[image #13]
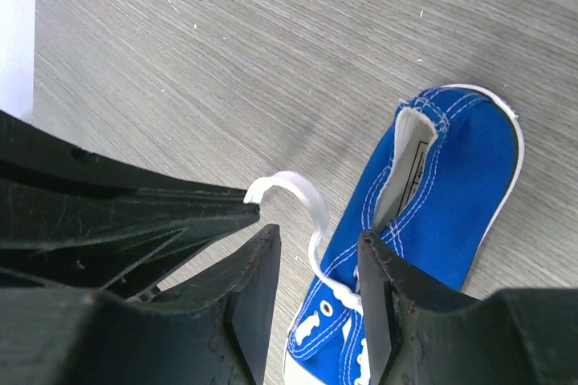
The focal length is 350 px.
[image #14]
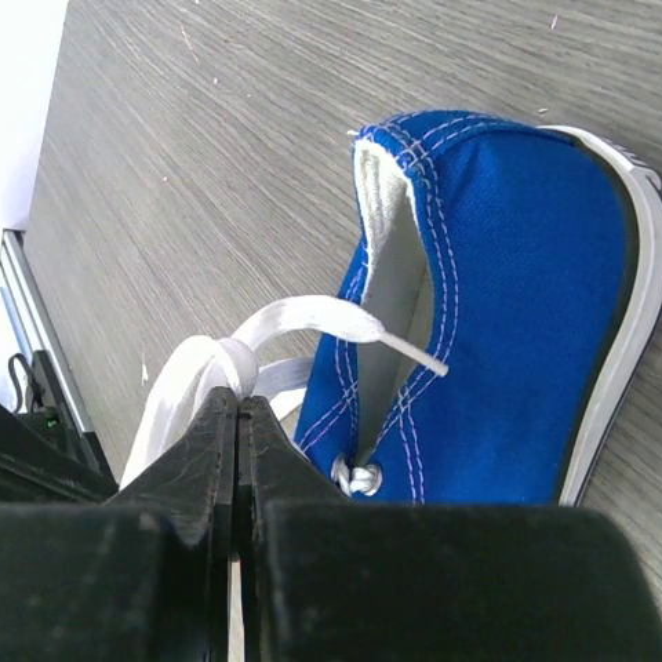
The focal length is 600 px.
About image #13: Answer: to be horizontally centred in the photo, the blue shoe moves left.
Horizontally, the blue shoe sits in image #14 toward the right.
